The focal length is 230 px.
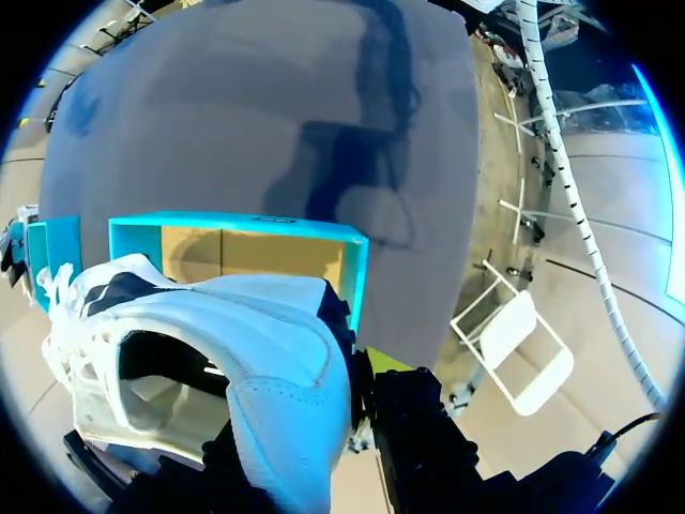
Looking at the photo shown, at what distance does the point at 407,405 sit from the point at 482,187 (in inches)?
56.68

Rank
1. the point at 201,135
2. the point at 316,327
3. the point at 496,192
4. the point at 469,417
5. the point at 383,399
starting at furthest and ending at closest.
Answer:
the point at 469,417 > the point at 496,192 > the point at 201,135 > the point at 316,327 > the point at 383,399

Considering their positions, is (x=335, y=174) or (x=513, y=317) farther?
(x=513, y=317)

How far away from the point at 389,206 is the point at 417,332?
25.4 centimetres

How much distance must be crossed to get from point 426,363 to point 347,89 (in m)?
0.572

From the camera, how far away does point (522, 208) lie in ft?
3.840

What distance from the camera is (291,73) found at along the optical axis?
29.2 centimetres

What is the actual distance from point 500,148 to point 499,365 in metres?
1.535

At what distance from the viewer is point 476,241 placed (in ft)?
3.961

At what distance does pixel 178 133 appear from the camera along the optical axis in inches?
11.67

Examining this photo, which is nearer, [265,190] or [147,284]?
[147,284]

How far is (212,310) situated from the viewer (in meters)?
0.077

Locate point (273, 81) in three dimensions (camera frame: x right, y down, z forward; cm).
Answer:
(-11.9, -31.9, 29.3)

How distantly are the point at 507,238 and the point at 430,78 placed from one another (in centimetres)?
133.7

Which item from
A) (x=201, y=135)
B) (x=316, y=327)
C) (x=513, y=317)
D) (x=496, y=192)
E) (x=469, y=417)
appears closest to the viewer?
(x=316, y=327)

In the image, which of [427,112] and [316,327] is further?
[427,112]

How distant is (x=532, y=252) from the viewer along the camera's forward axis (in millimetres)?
1275

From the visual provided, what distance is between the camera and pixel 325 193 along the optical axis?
13.77 inches

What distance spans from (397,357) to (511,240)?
4.473ft

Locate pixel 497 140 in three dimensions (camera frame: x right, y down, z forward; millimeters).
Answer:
(1019, -792, 1058)

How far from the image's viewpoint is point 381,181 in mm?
351

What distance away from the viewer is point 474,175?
14.08 inches

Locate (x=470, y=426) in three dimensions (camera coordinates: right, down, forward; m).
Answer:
(1.111, 1.412, 1.319)
